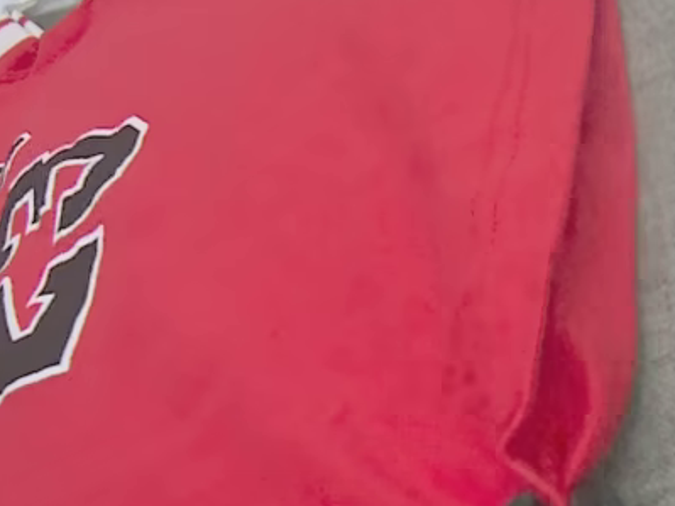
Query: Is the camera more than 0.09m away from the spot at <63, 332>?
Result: yes
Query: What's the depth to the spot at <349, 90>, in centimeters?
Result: about 18.6cm
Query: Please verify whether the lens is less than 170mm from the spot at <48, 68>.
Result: no
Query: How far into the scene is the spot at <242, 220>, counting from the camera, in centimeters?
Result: about 18.7cm
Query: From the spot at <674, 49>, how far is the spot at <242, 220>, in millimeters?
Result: about 93mm
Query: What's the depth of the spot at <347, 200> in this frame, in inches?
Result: about 6.6in
